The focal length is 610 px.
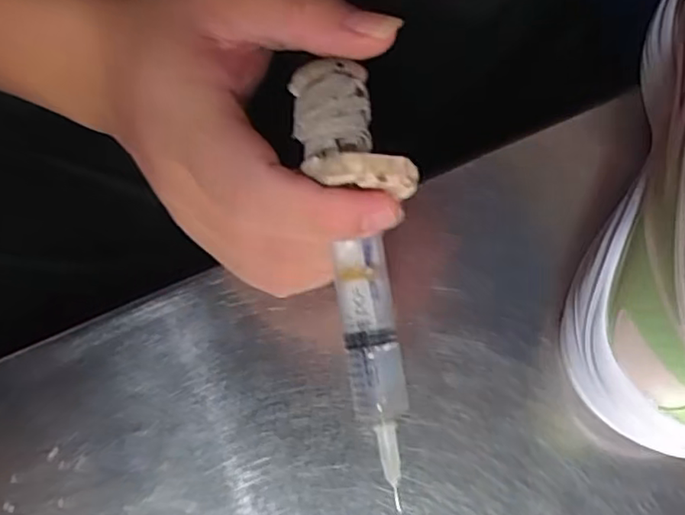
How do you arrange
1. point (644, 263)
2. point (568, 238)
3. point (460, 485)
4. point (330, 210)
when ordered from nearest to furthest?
point (330, 210)
point (644, 263)
point (460, 485)
point (568, 238)

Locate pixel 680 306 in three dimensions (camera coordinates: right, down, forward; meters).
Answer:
(0.096, 0.014, 0.171)

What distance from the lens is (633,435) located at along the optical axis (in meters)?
0.21

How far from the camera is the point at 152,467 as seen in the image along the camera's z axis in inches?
9.41

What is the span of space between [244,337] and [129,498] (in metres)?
0.07

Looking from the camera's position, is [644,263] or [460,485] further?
[460,485]

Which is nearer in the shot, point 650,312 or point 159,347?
point 650,312

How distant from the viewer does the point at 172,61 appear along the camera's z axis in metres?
0.19

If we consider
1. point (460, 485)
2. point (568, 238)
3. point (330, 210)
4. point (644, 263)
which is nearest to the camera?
point (330, 210)

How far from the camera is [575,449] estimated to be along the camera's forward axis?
234 millimetres

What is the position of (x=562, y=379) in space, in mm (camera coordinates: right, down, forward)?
(88, 49, 243)

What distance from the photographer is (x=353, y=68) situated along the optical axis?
189 millimetres

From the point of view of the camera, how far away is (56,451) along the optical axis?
0.799 feet

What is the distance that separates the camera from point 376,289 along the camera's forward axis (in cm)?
18.5

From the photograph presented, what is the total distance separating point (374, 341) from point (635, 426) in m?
0.10

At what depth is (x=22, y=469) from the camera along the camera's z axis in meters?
0.24

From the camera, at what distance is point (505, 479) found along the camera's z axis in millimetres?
232

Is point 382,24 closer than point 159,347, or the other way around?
point 382,24

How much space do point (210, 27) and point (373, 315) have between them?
0.10 metres

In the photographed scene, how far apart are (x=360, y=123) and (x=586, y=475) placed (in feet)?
0.52

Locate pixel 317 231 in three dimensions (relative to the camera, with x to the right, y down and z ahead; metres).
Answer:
(-0.007, -0.007, 0.171)

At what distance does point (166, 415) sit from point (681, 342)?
18.5 centimetres

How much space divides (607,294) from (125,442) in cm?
18.9
